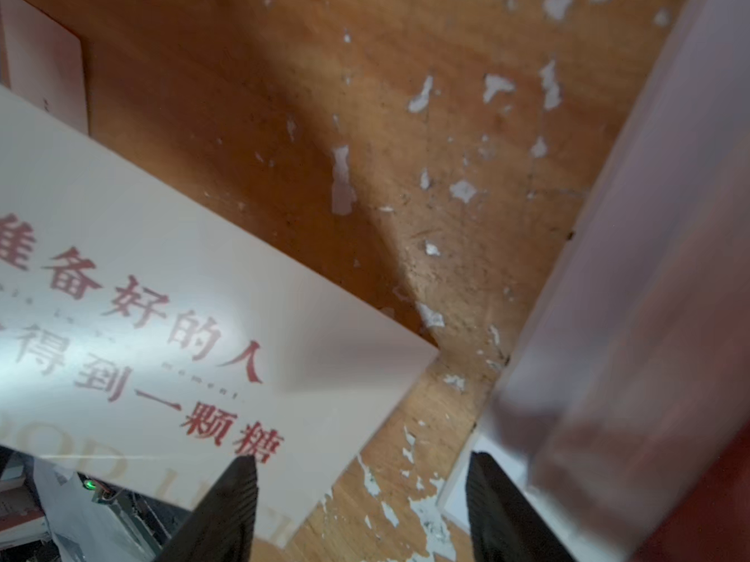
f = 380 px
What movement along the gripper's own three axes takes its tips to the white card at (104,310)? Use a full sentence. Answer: The displacement from the fingertips to the white card at (104,310) in the end-effector frame is 6.6cm left, 3.6cm up and 1.7cm forward.
